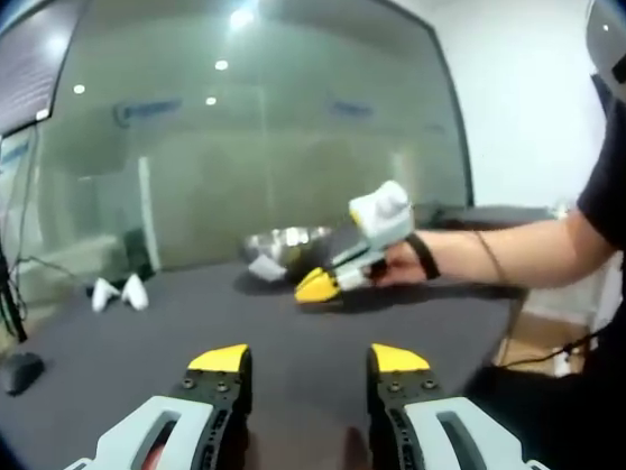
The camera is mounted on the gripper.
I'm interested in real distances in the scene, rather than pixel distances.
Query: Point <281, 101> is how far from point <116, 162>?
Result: Close to 62.1 cm.
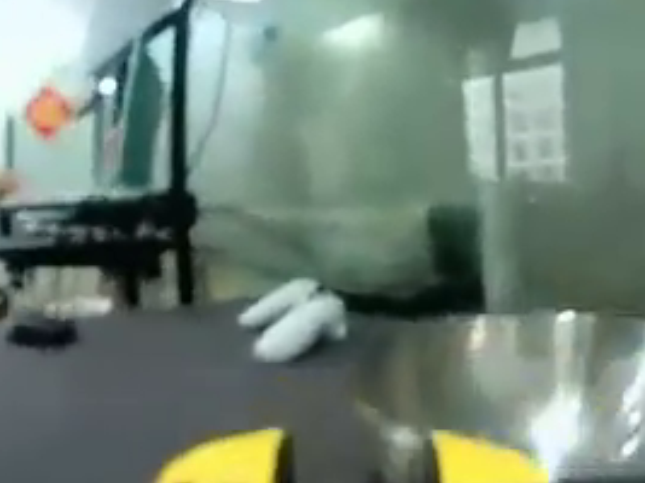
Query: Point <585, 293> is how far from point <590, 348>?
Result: Close to 30.7 cm.
